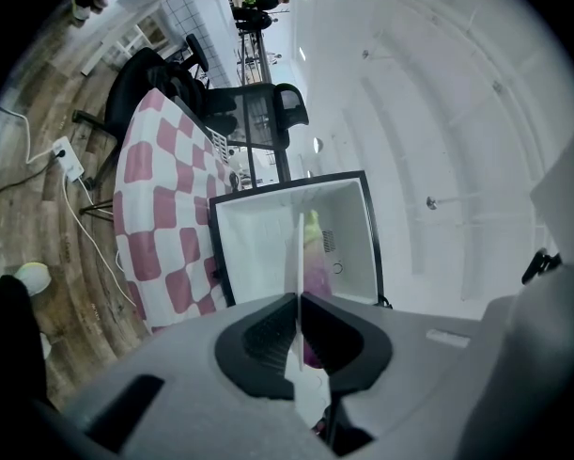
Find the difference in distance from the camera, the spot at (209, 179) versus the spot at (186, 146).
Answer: 12.5 centimeters.
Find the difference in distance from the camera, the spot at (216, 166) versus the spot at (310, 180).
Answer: 12.8 centimeters.
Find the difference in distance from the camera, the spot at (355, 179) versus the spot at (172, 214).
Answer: 10.0 centimeters.
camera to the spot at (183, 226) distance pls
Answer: 30.7 centimeters.
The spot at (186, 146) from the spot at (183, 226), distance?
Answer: 24.0 centimeters.
